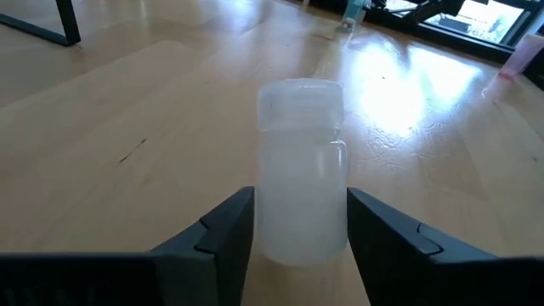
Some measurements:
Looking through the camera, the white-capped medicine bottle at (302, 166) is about 8.7 centimetres away.
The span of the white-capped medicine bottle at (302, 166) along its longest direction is 6.1 centimetres.
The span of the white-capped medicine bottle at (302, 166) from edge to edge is 3.1 centimetres.
